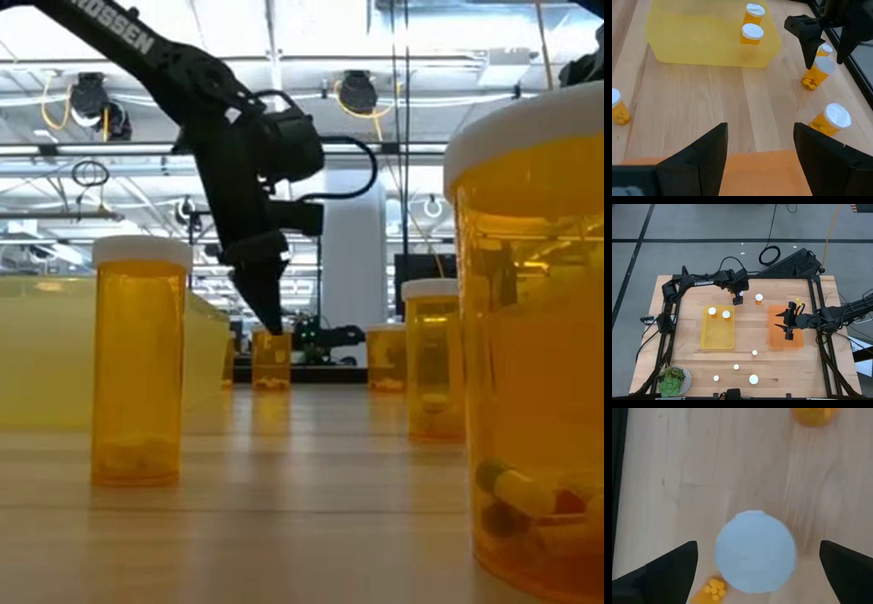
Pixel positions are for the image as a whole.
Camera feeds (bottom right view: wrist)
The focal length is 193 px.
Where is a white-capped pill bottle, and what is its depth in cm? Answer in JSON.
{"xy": [755, 559], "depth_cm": 10.2}
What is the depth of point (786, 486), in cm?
16.2
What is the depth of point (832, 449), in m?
0.155
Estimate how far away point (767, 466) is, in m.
0.164
